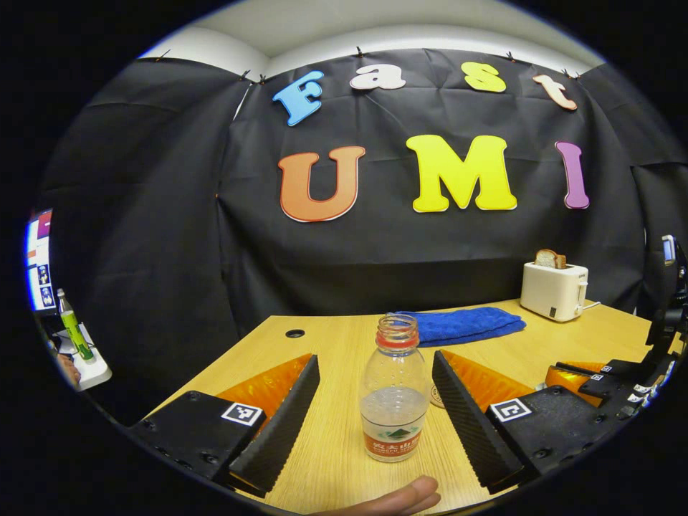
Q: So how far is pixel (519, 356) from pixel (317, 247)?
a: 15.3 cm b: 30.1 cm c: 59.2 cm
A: c: 59.2 cm
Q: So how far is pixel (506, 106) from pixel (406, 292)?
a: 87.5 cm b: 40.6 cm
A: a: 87.5 cm
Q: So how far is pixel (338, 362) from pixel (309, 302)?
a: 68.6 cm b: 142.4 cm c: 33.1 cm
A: c: 33.1 cm
